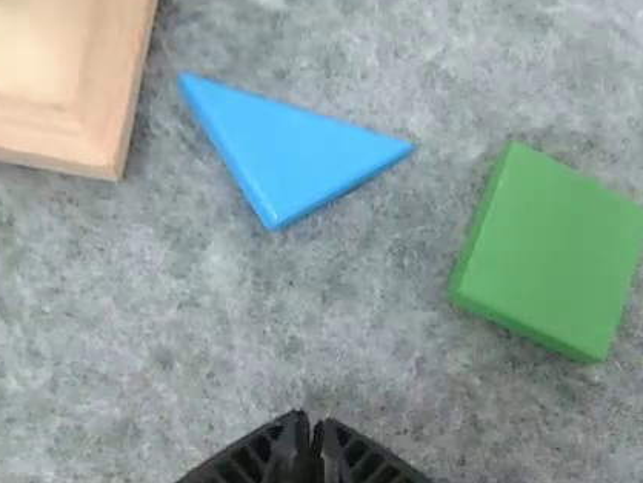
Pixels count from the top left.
[request] If I tell you to grab whichever is farther left in the image, which do you take, the green square or the blue triangle?
[reply] The blue triangle.
[request] Which way, rightward or leftward in the camera's view, must the blue triangle be slid to knock into the green square?
[reply] Rightward.
